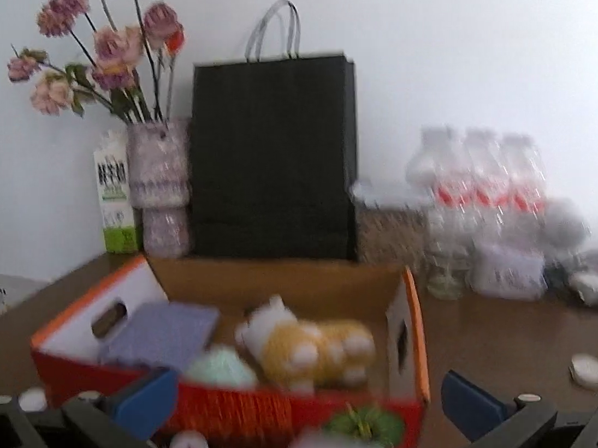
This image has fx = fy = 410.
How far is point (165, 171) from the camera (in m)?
0.63
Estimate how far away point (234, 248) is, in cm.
65.0
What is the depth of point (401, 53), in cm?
57.1
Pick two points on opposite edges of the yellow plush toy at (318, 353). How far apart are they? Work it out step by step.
Real size ≈ 13.3 cm
Endpoints: (237, 328), (367, 369)
Size in pixels = √((367 − 237)² + (369 − 328)²) = 136 px
